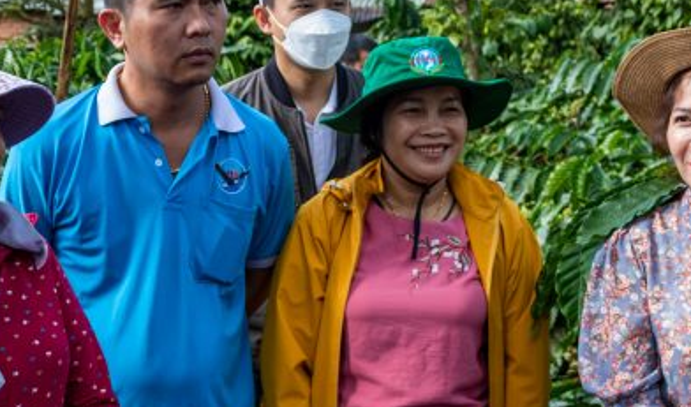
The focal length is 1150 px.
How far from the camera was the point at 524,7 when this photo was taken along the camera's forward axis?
9.64 metres

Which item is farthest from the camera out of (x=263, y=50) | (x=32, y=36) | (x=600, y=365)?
(x=32, y=36)

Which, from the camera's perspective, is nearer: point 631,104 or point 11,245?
point 11,245

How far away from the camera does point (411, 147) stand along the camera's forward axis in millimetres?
2539

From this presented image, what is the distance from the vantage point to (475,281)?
8.15 ft

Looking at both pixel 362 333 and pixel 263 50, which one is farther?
pixel 263 50

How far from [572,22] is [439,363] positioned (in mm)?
7330

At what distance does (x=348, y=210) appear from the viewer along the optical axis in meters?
2.55

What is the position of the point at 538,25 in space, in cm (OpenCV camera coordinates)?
(130, -120, 784)

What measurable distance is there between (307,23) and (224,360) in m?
1.30

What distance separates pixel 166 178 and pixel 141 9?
0.36 metres

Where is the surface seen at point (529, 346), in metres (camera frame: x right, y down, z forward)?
(0.40, 0.31, 2.50)

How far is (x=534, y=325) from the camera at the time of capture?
2.53m

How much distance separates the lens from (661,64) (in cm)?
216

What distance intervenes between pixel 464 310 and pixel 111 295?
0.74 m

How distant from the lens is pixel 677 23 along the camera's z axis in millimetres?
8184

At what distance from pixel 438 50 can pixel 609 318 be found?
75 cm

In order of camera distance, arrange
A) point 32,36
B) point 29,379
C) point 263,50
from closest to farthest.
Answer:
point 29,379 → point 263,50 → point 32,36

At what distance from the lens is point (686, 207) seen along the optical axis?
2153 millimetres

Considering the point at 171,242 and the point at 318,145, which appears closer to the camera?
the point at 171,242

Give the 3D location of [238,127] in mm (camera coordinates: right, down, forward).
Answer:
(-240, -170, 2574)

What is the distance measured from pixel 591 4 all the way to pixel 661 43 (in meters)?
7.39

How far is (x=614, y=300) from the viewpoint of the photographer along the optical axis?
212 cm
